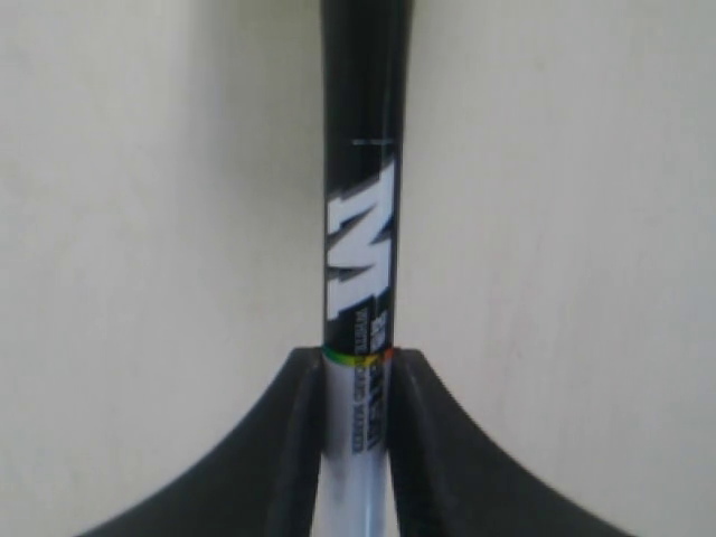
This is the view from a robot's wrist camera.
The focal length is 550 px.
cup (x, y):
not visible
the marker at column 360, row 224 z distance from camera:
9 cm
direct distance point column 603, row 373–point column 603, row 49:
11 cm
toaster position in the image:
not in the image
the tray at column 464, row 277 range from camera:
tray not found
